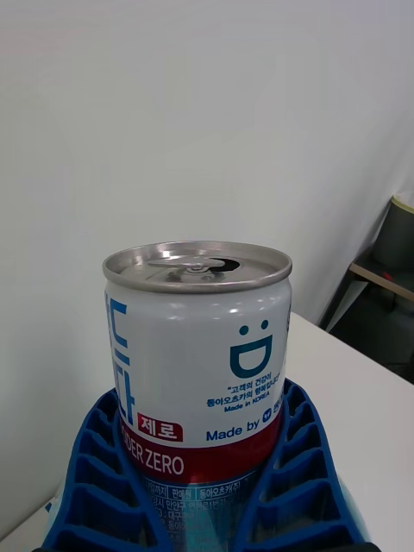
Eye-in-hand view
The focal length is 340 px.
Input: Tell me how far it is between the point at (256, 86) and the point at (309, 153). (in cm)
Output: 18.1
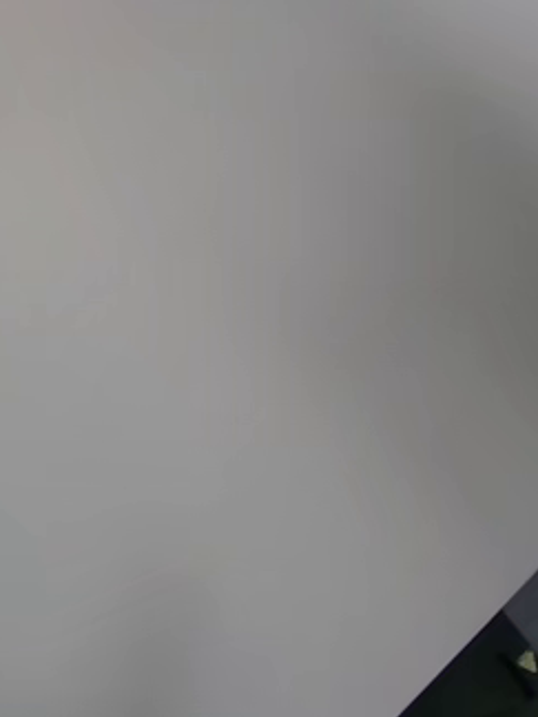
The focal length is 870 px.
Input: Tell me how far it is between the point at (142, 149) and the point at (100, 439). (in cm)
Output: 13.1
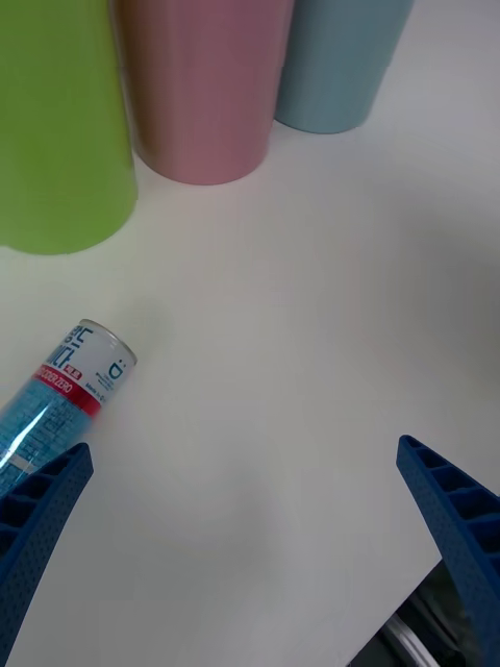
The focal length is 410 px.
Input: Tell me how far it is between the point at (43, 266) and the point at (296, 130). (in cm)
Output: 31.3
